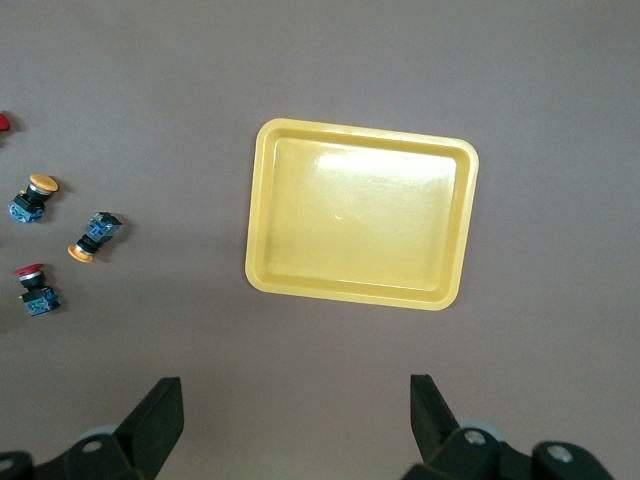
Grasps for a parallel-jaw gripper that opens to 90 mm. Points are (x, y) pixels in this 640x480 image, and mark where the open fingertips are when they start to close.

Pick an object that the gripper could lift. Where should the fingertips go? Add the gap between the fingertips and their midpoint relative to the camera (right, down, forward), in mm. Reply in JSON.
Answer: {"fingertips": [[89, 216], [112, 253]], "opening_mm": 68, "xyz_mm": [-354, -10, 615]}

